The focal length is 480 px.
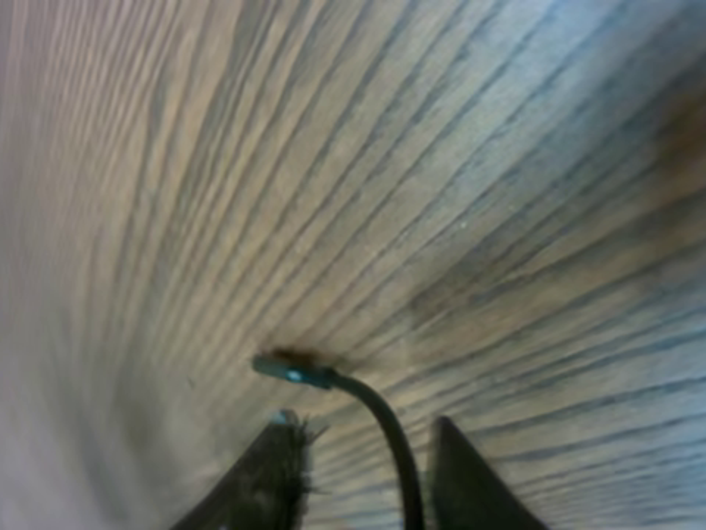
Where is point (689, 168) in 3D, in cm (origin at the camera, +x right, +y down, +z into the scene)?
(6.2, -1.8, 8.5)

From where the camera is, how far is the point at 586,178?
9.6 centimetres

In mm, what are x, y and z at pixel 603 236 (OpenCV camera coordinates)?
(53, -6, 98)

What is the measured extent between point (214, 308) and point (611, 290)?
0.144 meters

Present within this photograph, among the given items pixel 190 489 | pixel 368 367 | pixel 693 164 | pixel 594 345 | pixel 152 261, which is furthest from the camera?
pixel 190 489

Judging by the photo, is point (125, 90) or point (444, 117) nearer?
point (444, 117)

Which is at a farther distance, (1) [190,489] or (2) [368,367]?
(1) [190,489]

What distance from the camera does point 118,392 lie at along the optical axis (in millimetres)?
281

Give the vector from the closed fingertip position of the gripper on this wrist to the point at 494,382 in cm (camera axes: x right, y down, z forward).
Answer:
(3.4, -0.3, 3.1)

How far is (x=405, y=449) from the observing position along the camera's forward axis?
150 millimetres

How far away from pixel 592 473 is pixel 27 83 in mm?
265

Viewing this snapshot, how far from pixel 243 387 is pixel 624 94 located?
0.170m

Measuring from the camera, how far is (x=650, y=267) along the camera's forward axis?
3.71 inches

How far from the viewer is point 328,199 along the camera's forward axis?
13.8cm

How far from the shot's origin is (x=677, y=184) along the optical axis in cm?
8.7

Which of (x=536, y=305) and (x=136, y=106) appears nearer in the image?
(x=536, y=305)

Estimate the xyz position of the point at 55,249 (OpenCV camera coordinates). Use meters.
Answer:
(-0.161, -0.008, 0.264)

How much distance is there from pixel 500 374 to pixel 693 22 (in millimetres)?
86

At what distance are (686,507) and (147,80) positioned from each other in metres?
0.201

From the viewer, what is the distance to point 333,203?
0.138 m

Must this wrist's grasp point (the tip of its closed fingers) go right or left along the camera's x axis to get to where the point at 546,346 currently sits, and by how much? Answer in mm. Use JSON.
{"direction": "right", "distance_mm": 43}

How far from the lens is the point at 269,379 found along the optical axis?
187mm

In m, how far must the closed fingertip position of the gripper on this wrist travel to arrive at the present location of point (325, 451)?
0.096

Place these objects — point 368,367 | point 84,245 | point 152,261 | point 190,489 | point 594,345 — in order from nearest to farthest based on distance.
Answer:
point 594,345
point 368,367
point 152,261
point 84,245
point 190,489

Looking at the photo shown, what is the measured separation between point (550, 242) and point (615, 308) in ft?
0.065

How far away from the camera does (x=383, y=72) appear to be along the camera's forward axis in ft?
0.376

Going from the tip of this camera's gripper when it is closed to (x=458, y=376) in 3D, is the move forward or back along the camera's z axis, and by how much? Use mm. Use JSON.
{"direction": "forward", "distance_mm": 38}
